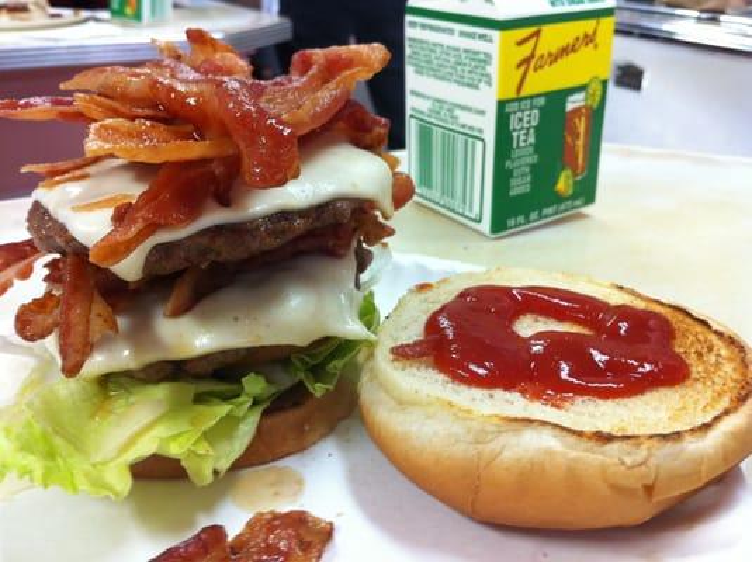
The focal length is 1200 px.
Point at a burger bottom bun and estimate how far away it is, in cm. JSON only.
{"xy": [274, 433], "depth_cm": 34.6}
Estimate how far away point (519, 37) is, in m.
0.463
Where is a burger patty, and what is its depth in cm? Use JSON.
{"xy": [204, 239], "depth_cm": 31.9}
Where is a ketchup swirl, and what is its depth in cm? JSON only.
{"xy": [548, 353], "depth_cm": 32.3}
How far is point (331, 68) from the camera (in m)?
0.366
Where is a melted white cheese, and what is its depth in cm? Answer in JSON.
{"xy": [246, 205], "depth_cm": 32.0}
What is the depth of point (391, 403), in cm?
32.9
